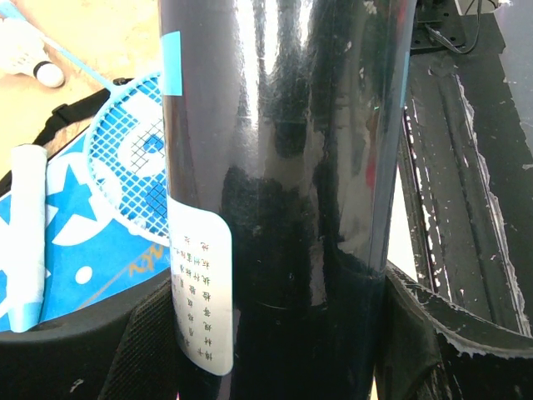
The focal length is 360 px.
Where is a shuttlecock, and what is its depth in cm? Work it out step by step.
Pixel: (11, 42)
Endpoints: (16, 73), (32, 27)
Apparent size = √((32 - 16)² + (73 - 27)²) = 49 px
True size ≈ 5.9 cm
Distance from the camera = focal length · true size / apparent size = 360 · 5.9 / 49 = 43.3 cm
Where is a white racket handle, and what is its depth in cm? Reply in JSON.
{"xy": [27, 154], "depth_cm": 35.2}
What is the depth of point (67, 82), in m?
0.442
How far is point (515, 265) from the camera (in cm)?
30.2
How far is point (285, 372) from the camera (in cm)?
8.9
